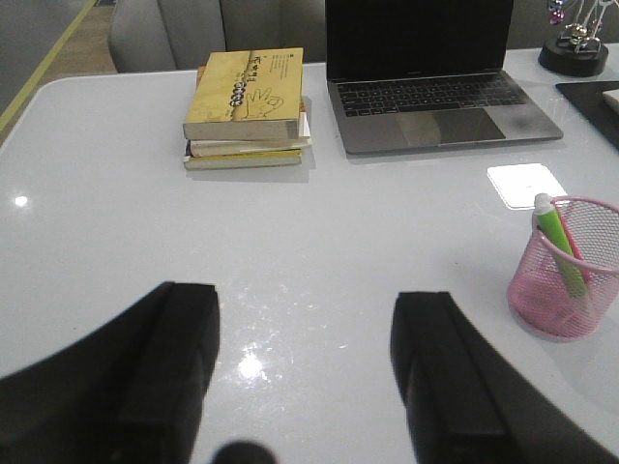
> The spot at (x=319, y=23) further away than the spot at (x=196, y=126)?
Yep
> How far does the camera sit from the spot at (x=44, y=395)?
6.8 cm, roughly.
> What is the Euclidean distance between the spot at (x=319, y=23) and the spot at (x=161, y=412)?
About 100.8 cm, straight-line.
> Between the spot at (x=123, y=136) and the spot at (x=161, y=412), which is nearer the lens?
Going with the spot at (x=161, y=412).
